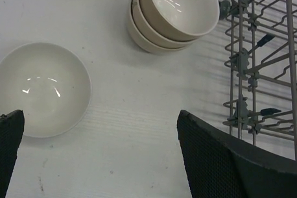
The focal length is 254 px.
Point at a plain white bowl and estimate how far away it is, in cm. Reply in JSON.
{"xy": [41, 89], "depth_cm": 35.8}
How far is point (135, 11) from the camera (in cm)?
33.8
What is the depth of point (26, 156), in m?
0.333
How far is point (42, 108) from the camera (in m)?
0.353
